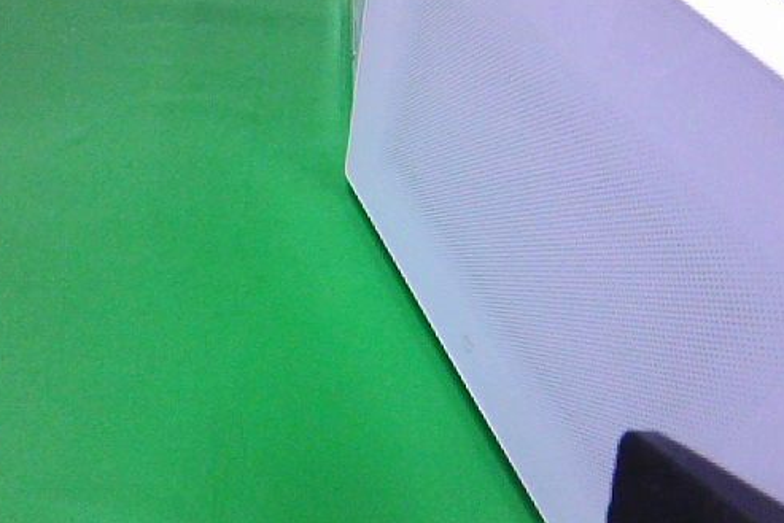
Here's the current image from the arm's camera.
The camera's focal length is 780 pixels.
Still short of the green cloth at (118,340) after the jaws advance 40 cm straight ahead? no
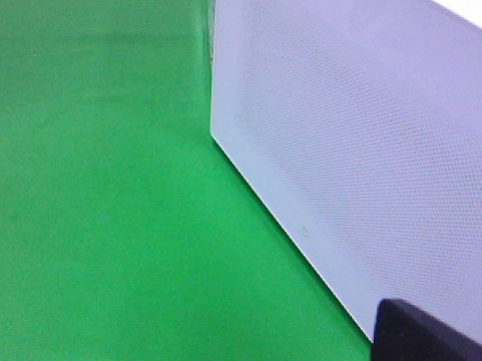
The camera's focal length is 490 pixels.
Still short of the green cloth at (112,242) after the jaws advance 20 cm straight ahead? yes
